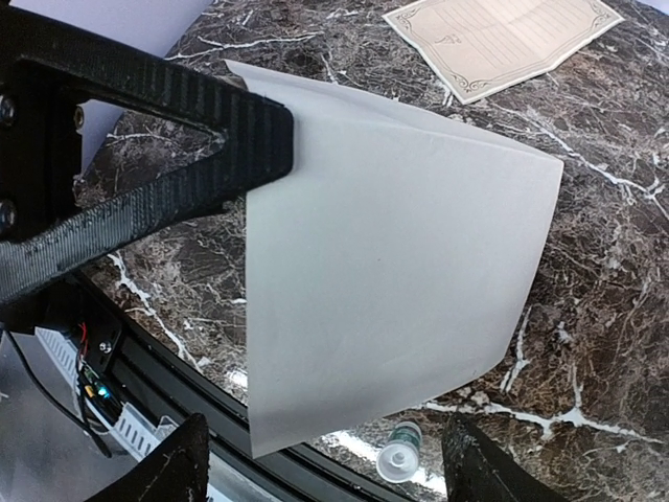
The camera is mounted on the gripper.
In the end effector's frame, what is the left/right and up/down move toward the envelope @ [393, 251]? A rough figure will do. 2 centimeters to the right, 5 centimeters up
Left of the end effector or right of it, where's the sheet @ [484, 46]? Right
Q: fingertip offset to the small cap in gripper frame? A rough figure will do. 4 centimeters to the right, 9 centimeters down, 4 centimeters forward
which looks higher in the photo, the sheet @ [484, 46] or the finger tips The sheet @ [484, 46]
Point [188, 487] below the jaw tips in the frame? Yes
